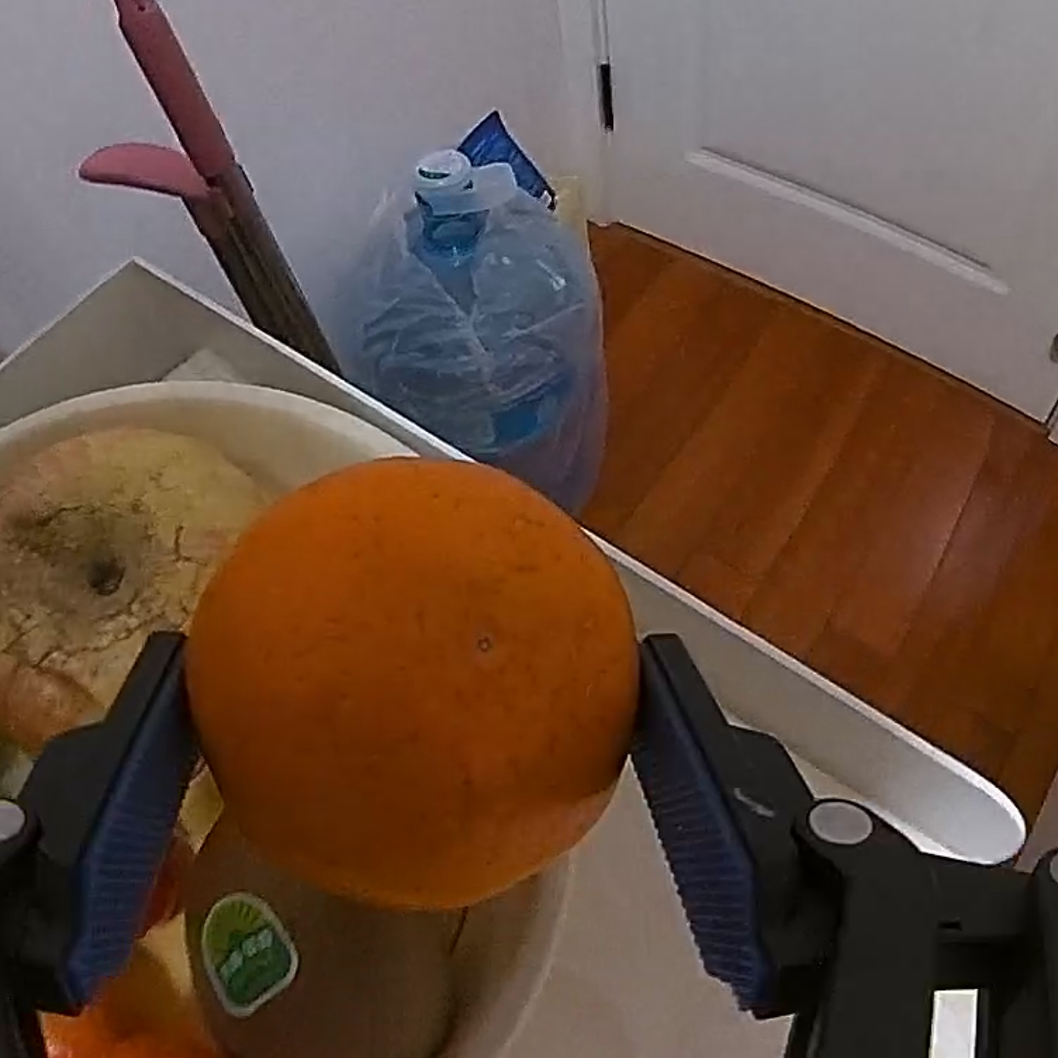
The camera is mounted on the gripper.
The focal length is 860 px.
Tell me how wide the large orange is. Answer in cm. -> about 5.8 cm
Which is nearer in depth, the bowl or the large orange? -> the large orange
